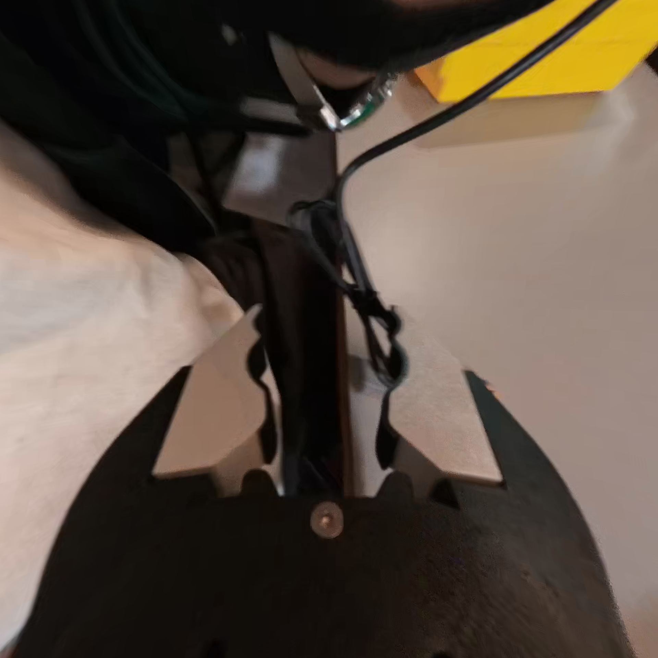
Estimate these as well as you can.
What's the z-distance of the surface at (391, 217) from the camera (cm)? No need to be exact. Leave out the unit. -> 23
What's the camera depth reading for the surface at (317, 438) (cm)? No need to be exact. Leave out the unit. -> 18
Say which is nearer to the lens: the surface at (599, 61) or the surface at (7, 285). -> surface at (7, 285)
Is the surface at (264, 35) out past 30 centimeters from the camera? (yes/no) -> No.
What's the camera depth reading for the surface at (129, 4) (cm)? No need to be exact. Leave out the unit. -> 14
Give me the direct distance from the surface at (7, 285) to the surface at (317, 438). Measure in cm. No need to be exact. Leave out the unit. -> 16
